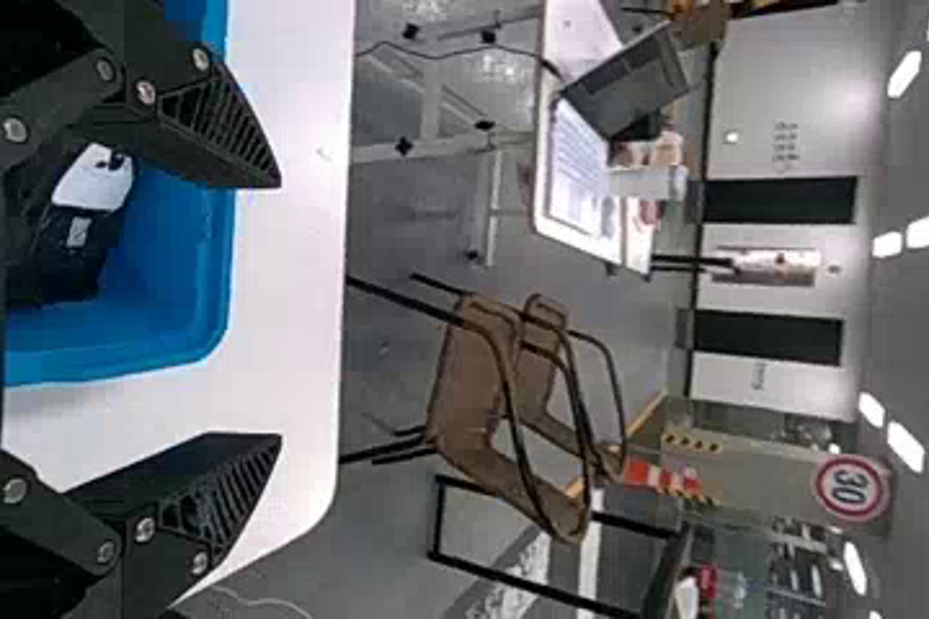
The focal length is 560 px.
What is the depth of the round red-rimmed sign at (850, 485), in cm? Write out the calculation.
Real span: about 46.2 cm
Endpoints: (850, 457), (850, 519)
Span in pixels = 519 - 457 = 62 px
Depth = focal length * real span / span in pixels = 560 * 46.2 / 62 = 417.3 cm
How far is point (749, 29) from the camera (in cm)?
744.5
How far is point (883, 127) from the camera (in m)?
6.936
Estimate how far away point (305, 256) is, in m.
0.454
